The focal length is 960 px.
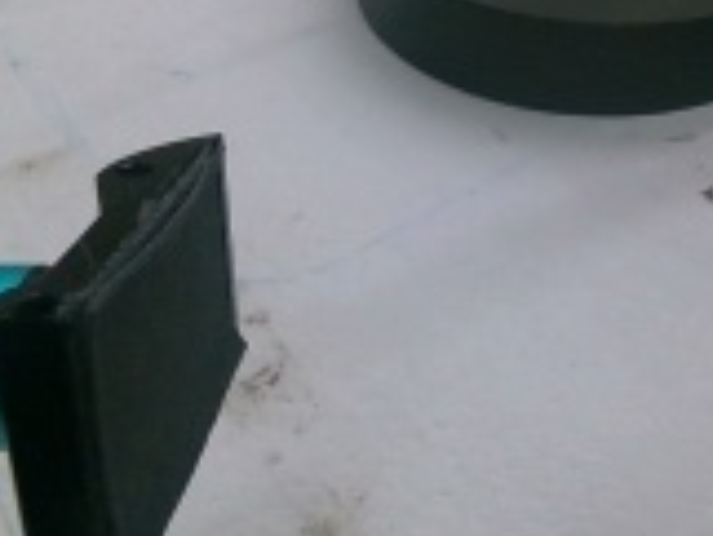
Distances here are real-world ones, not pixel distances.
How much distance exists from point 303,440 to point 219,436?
0.056 feet

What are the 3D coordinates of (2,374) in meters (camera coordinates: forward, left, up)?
(0.076, 0.026, -0.008)

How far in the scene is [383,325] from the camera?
0.215 m

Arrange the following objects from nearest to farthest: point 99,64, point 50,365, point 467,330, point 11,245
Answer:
point 50,365, point 467,330, point 11,245, point 99,64

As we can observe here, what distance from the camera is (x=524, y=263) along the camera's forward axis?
0.734 ft

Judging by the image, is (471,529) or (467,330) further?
(467,330)

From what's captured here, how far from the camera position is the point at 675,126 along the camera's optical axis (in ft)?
0.830

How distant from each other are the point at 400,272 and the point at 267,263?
0.104 feet

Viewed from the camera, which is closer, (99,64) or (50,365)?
(50,365)

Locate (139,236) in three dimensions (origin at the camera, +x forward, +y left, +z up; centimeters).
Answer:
(8.6, 1.9, 0.3)

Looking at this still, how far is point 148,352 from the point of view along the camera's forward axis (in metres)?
0.085

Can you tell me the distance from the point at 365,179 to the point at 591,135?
62mm

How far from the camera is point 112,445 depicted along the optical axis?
7.9 cm

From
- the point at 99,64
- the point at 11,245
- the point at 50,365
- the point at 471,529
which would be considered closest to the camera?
the point at 50,365

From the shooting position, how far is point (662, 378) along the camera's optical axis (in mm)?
198

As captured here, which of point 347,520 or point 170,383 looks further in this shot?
point 347,520

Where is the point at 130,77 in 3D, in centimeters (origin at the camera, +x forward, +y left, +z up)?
(28.8, 6.6, 5.7)

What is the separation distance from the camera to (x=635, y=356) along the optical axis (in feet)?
0.665

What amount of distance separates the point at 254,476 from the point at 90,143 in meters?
0.118

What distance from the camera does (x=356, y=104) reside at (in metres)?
0.270

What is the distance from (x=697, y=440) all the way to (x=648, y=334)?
2.8 cm

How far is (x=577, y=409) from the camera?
195 mm

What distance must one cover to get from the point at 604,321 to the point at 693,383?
2.4cm
